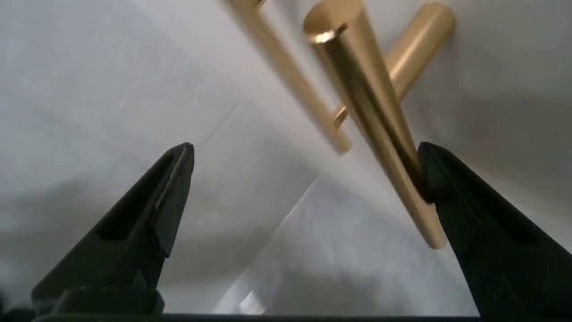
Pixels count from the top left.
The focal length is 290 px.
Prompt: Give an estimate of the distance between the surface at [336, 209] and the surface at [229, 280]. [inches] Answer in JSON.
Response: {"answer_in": 14.6}

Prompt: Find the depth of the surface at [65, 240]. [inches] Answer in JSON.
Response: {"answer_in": 21.1}

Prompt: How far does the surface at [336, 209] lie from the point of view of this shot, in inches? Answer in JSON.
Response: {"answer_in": 31.1}

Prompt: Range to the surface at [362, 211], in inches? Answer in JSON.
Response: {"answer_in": 29.5}

